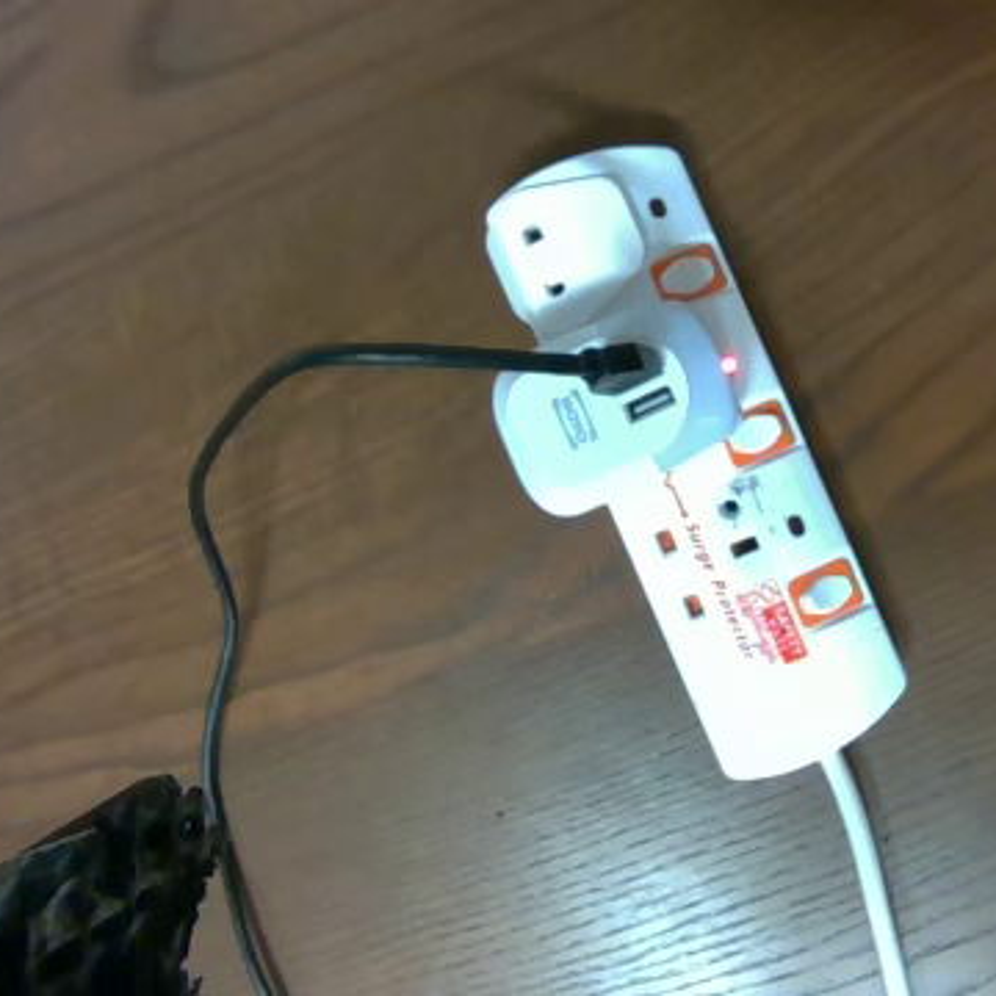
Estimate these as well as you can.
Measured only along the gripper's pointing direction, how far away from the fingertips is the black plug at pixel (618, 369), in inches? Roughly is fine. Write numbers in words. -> Seven inches.
